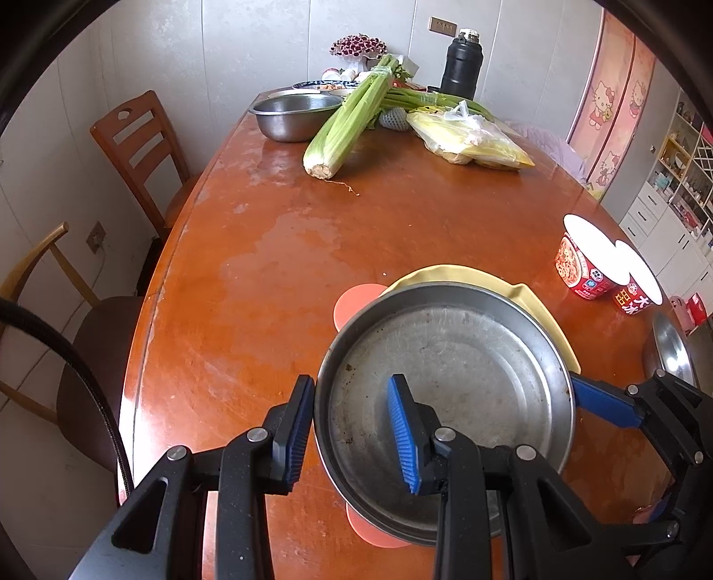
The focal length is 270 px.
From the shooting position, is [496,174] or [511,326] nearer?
[511,326]

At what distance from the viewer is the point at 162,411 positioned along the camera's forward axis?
0.147m

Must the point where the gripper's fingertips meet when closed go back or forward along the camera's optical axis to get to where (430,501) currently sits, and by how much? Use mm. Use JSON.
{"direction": "back", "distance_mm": 22}

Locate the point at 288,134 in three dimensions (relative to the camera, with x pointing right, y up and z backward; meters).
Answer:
(-0.103, 0.282, -0.359)

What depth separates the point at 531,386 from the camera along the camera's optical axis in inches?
5.11

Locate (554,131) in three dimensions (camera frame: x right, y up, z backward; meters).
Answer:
(1.169, 1.051, -1.005)

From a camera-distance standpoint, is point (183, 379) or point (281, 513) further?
point (183, 379)

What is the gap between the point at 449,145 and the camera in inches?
13.54

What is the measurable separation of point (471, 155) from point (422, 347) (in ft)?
1.176

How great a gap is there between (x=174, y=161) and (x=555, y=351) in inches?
50.59

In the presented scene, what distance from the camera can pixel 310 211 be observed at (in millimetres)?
271

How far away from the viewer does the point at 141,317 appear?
0.187 meters

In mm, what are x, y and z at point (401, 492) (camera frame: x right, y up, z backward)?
(24, -88, -112)

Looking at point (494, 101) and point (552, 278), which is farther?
point (494, 101)

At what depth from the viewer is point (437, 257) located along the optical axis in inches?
9.59

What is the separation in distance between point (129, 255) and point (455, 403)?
1.300 m

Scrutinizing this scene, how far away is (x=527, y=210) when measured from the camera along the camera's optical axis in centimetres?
32.2

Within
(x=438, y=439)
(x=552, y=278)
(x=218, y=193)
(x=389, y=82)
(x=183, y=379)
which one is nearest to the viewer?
(x=438, y=439)

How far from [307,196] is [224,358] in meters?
0.203

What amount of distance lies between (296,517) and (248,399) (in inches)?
3.15

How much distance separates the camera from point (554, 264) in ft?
0.849

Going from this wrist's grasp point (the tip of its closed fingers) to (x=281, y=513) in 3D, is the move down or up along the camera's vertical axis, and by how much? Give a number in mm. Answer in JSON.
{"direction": "down", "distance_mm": 80}

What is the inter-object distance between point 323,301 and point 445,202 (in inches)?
8.11

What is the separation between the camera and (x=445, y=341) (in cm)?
14.8

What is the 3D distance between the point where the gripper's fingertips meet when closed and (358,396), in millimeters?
9

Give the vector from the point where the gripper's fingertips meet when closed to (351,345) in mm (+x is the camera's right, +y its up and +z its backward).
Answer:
(-1, 18, -9)

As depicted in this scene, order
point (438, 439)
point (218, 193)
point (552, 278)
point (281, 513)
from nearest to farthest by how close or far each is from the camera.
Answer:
point (438, 439), point (281, 513), point (552, 278), point (218, 193)
